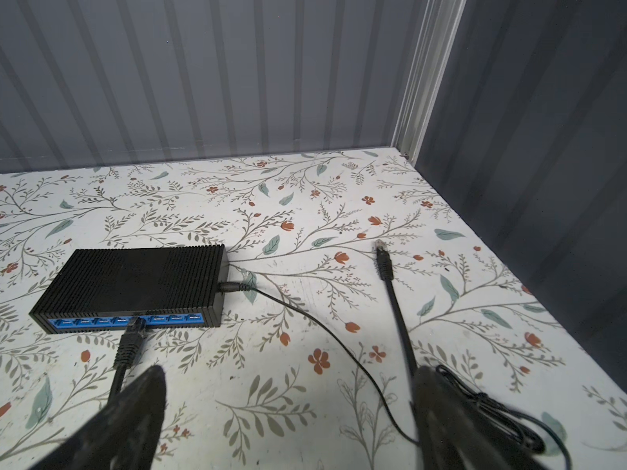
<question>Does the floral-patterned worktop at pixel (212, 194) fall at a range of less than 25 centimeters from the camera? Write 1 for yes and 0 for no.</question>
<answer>0</answer>
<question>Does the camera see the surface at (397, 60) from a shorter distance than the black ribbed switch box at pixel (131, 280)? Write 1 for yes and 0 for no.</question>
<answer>0</answer>
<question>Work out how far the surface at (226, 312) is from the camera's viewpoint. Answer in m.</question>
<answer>The distance between the lens and the surface at (226, 312) is 0.227 meters.</answer>
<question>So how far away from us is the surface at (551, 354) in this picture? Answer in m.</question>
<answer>The depth of the surface at (551, 354) is 0.224 meters.</answer>
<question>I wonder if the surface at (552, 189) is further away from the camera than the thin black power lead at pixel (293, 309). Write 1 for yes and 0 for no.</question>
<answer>1</answer>
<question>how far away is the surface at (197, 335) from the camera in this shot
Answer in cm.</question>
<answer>From the viewpoint of this photo, the surface at (197, 335) is 21.0 centimeters away.</answer>
